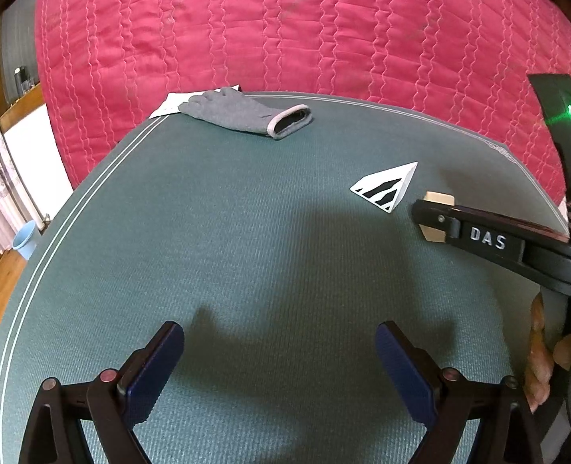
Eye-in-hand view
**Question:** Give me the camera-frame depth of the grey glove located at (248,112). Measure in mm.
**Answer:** 290 mm.

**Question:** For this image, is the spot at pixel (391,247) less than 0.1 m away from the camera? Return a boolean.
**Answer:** False

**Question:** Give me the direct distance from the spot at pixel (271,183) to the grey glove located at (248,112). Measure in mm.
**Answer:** 143 mm.

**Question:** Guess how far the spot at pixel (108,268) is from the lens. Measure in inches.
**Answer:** 5.7 in.

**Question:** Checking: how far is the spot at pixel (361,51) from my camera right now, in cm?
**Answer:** 35.4 cm.

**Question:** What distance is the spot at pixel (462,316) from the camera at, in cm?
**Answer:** 12.8 cm.

